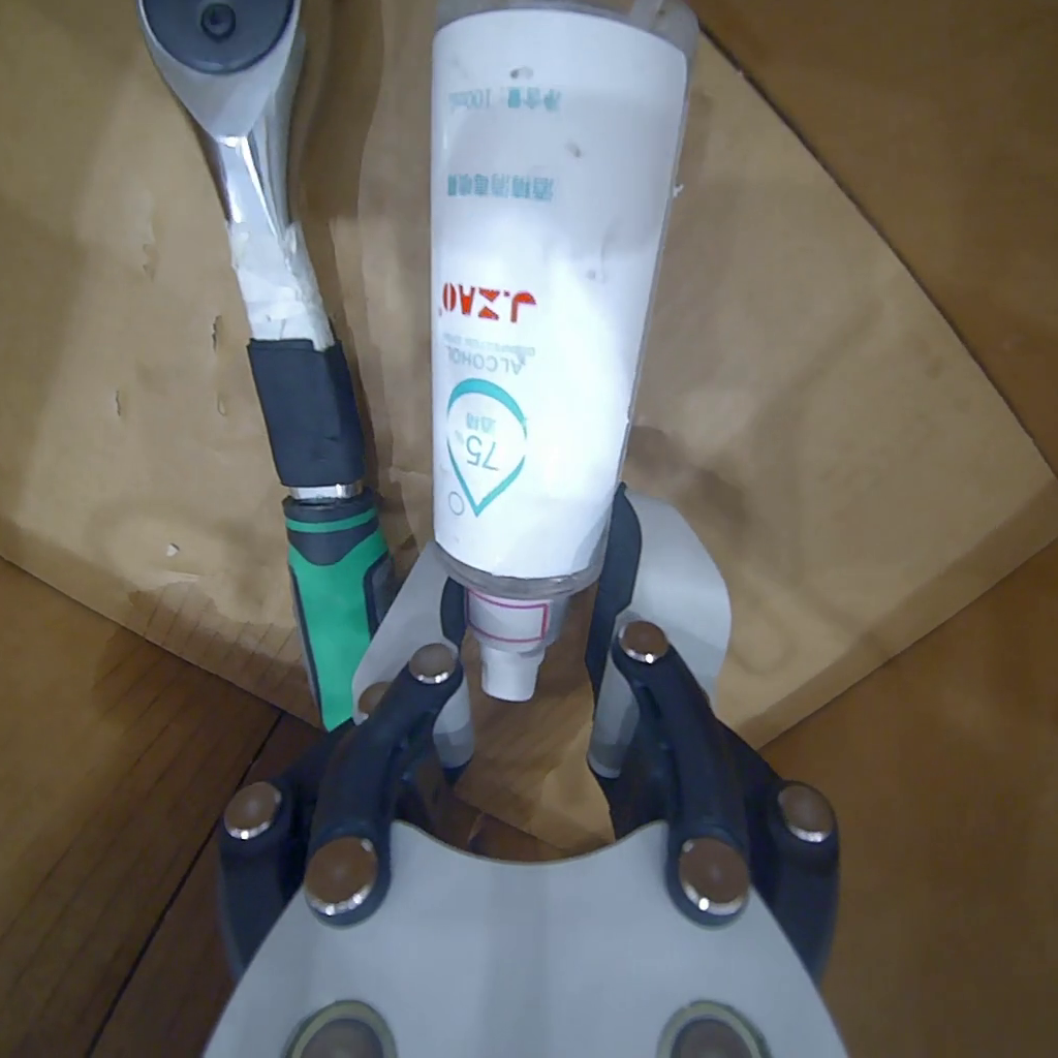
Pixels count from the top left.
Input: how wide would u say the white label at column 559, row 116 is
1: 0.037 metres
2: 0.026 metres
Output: 1: 0.037 metres
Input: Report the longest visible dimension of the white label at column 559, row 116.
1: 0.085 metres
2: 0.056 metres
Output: 1: 0.085 metres
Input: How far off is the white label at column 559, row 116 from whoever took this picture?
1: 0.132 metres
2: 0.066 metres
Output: 2: 0.066 metres
